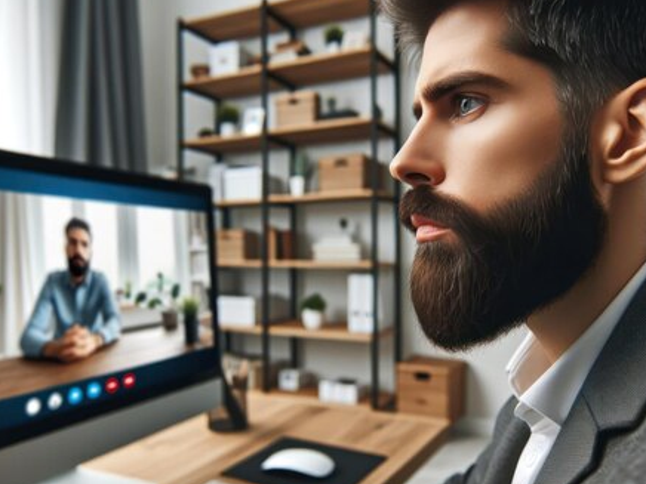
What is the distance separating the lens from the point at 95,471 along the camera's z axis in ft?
3.07

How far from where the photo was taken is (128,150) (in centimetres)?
323

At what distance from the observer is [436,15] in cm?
64

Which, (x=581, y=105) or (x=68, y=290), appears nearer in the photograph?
(x=581, y=105)

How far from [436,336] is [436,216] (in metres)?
0.16

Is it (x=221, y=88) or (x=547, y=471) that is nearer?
(x=547, y=471)

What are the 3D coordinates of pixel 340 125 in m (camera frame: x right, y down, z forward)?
(0.10, -0.65, 2.67)

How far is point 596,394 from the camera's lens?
1.51 feet

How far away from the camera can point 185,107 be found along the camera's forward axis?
3.67 m

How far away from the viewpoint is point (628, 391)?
1.39ft

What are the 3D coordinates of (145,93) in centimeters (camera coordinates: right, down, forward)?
(-128, -109, 370)

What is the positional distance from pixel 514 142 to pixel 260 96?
3073 mm

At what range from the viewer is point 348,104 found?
3021mm

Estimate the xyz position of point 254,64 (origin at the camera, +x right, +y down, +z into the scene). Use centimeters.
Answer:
(-45, -119, 327)

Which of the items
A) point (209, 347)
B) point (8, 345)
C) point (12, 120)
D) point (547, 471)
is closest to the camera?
point (547, 471)

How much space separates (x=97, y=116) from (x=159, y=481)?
8.85 feet

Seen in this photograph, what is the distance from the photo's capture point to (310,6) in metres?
2.86

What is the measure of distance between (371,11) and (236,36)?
3.62 feet

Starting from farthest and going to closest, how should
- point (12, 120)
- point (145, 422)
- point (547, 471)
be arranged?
1. point (12, 120)
2. point (145, 422)
3. point (547, 471)

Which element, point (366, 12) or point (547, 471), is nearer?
point (547, 471)

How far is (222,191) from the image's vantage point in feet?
10.4

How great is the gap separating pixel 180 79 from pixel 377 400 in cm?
240

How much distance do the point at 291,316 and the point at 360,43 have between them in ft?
5.74
